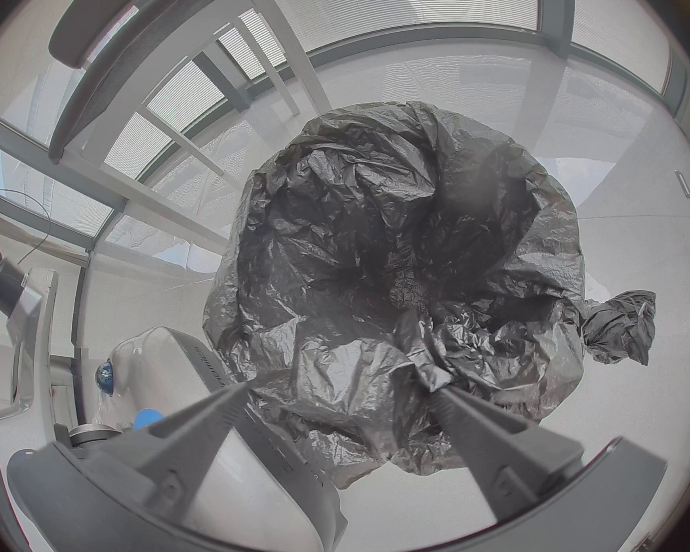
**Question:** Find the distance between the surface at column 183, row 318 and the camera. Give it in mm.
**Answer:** 477 millimeters.

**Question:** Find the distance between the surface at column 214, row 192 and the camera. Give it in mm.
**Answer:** 584 millimeters.

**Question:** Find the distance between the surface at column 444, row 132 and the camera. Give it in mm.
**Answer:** 119 millimeters.

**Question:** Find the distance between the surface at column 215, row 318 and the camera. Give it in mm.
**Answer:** 117 millimeters.

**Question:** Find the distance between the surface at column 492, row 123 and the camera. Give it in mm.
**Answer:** 350 millimeters.

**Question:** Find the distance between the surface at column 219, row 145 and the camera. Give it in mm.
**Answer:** 671 millimeters.

